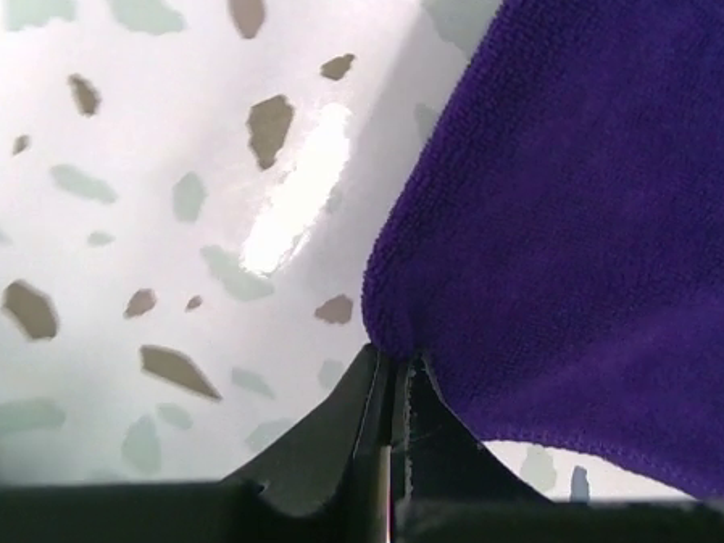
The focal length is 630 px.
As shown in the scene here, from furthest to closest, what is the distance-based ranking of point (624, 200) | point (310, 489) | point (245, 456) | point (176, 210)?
point (245, 456) → point (176, 210) → point (624, 200) → point (310, 489)

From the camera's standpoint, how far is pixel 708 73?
0.447ft

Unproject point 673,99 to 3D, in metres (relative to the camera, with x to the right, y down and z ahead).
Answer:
(0.073, -0.040, 0.139)

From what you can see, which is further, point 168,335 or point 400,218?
point 168,335

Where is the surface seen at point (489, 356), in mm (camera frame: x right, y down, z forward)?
(33, 22, 162)

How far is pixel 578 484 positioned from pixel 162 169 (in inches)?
5.95

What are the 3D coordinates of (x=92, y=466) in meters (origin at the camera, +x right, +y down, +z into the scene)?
(-0.085, 0.062, 0.211)

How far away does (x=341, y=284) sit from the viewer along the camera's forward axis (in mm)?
175

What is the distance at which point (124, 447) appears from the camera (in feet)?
0.676

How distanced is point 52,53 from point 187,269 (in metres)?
0.063

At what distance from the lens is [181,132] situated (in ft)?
0.543

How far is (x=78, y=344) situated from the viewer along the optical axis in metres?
0.194

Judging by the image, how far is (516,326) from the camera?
0.524 ft

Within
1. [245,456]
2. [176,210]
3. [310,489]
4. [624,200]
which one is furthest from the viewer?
[245,456]

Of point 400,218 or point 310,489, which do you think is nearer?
point 310,489

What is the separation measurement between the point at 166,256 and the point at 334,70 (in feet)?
0.229

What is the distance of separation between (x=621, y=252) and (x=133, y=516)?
0.469 feet

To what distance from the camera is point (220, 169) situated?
168 mm

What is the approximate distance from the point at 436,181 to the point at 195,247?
71 millimetres

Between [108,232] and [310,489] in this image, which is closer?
[310,489]

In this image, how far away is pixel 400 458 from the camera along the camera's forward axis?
3.26 inches

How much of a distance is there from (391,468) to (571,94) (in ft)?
0.320

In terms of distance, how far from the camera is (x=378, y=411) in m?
0.101
